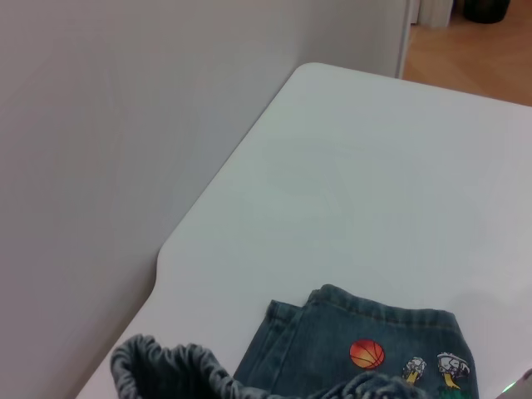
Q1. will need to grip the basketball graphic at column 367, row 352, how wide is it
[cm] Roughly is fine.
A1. about 3 cm

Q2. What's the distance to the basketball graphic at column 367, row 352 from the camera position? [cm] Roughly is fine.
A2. about 43 cm

